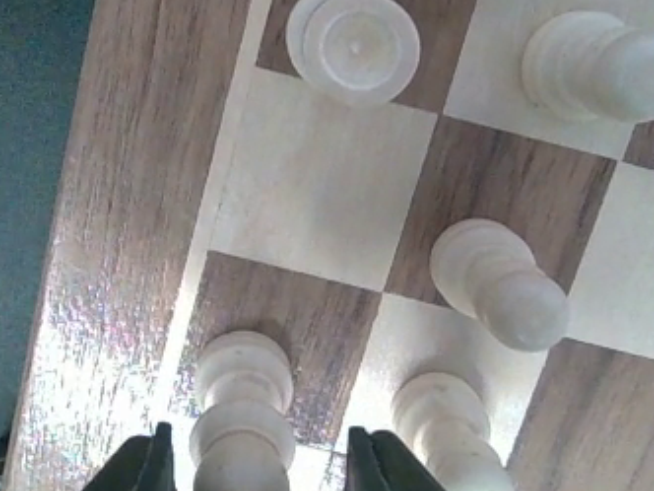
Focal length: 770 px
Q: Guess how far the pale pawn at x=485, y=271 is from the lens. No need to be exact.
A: 4 in
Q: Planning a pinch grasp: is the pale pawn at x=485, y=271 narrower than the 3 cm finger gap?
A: yep
